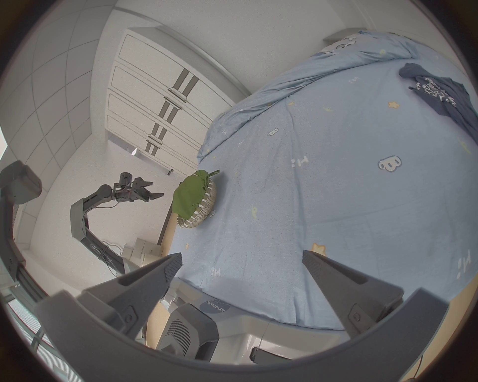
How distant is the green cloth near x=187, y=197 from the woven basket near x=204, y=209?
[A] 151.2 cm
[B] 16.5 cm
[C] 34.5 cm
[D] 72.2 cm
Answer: B
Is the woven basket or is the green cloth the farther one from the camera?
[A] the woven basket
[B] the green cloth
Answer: B
